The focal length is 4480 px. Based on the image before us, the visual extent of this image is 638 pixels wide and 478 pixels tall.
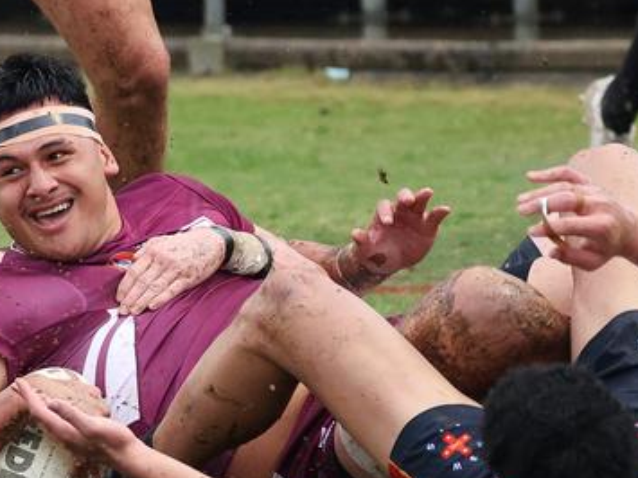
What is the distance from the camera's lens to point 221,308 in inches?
390

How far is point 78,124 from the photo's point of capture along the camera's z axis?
33.9ft

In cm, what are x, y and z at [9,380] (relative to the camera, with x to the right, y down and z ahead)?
(-66, 30, 950)

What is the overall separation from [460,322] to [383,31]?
22.4 meters

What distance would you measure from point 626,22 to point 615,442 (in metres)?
25.1

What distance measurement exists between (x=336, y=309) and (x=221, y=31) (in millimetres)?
23172

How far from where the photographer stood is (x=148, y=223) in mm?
10706

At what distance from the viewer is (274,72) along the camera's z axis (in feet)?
99.5

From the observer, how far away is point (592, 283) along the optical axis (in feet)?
28.8

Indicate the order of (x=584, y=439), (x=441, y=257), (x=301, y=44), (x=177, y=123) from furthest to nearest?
(x=301, y=44)
(x=177, y=123)
(x=441, y=257)
(x=584, y=439)

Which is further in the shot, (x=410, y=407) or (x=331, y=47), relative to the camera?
(x=331, y=47)

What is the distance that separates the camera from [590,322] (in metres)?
8.66

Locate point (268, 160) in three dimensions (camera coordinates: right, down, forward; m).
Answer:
(-0.25, -0.39, 22.59)

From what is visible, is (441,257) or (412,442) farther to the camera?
(441,257)

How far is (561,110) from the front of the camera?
25781 millimetres

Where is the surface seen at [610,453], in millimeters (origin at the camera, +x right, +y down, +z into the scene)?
(430, 318, 6629)

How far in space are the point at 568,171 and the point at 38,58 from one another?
3.27 m

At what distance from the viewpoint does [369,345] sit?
27.3 ft

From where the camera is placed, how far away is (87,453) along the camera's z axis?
325 inches

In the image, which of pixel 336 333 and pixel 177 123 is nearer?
pixel 336 333

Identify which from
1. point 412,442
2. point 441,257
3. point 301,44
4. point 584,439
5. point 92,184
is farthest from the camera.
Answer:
point 301,44

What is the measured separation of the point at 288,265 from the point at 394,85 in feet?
66.0

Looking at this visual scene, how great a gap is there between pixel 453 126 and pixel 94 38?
1334 centimetres
